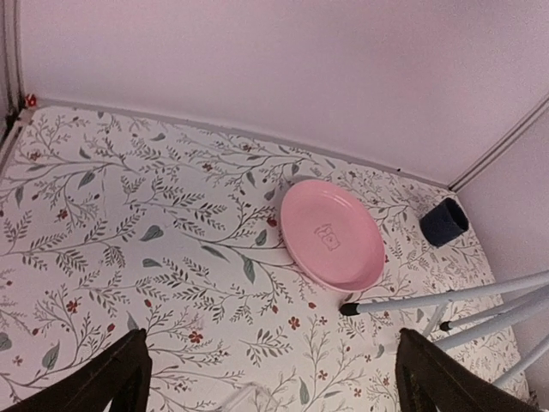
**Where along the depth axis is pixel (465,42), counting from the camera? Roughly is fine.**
43 cm

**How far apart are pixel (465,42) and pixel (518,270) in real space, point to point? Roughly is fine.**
66 cm

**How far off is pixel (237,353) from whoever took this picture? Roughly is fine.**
30 cm

